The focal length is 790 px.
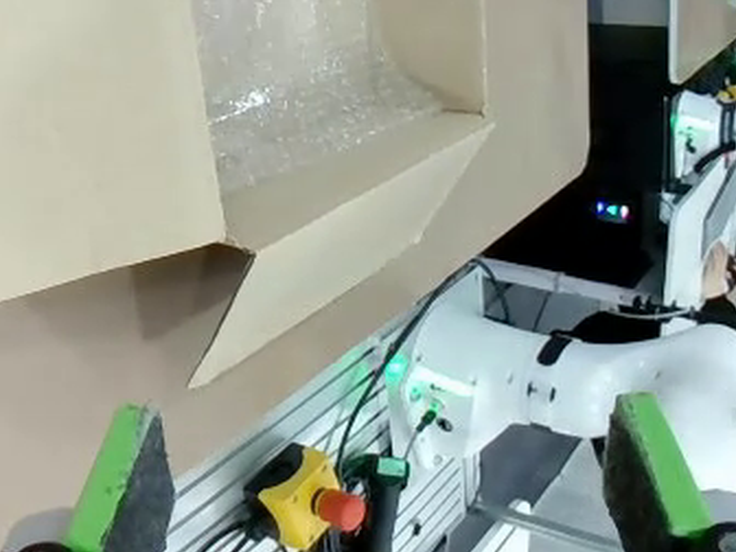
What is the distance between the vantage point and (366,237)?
18.97 inches

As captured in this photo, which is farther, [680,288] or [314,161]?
[680,288]

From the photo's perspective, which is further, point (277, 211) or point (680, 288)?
point (680, 288)

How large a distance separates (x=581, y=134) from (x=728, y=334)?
29.9 centimetres

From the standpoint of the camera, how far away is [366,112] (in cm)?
51.8

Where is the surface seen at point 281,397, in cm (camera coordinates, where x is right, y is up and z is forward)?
(-6.1, -8.7, 56.2)

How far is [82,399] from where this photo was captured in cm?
41.9

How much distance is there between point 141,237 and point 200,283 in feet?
0.49

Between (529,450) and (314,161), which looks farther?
(529,450)

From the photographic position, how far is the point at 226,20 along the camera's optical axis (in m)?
0.44

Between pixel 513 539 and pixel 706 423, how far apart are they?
61.3 centimetres

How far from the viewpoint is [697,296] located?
7.239 ft

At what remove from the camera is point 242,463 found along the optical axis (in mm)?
758

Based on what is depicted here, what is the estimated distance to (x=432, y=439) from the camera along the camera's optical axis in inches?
39.25

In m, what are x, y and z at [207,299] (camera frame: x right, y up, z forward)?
(-0.099, -0.015, 0.483)

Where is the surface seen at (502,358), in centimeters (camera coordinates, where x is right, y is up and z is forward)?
(16.0, -9.9, 93.9)

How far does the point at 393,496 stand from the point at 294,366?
41.0 cm

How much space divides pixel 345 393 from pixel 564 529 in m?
0.57

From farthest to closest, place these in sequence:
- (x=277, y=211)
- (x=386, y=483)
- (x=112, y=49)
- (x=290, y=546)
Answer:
(x=386, y=483), (x=290, y=546), (x=277, y=211), (x=112, y=49)

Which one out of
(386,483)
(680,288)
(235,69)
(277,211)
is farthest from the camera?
(680,288)

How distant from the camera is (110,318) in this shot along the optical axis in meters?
0.42

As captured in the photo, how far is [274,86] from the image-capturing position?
0.48m

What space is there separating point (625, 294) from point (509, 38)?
5.087ft
